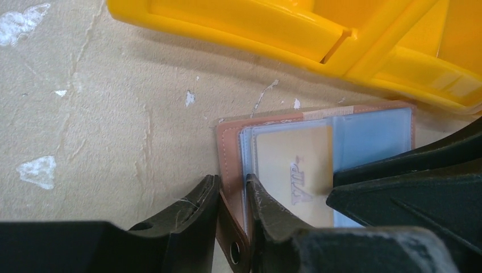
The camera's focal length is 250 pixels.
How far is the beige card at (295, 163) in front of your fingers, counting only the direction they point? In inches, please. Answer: 0.8
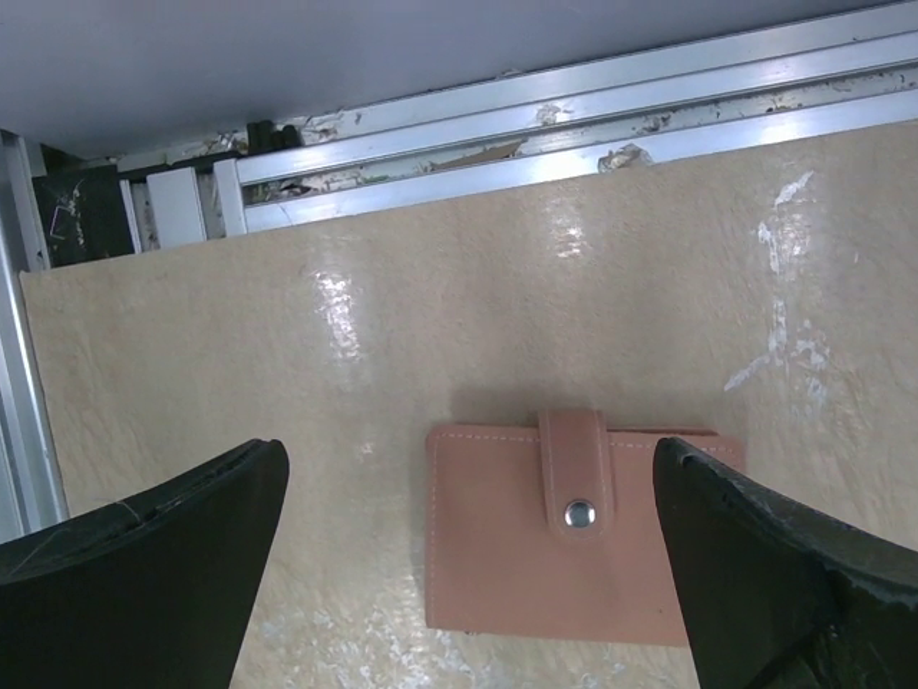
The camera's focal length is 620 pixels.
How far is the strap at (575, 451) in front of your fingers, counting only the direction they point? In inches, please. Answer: 1.1
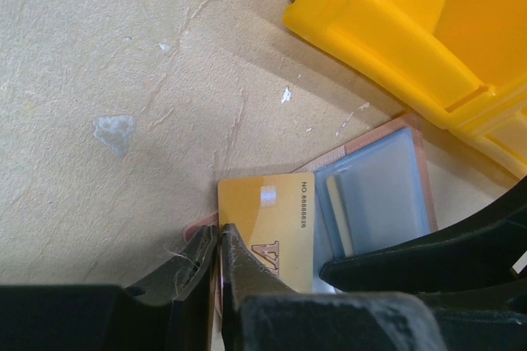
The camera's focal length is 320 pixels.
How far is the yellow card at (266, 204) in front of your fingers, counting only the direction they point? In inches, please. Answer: 0.7
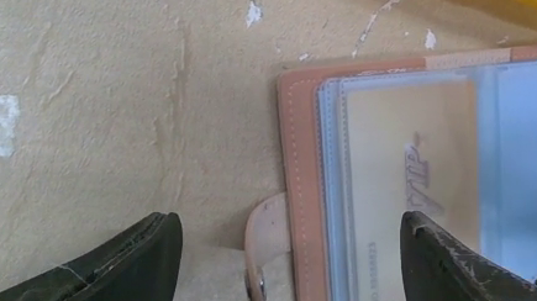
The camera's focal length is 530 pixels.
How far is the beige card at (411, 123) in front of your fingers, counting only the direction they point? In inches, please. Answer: 2.4
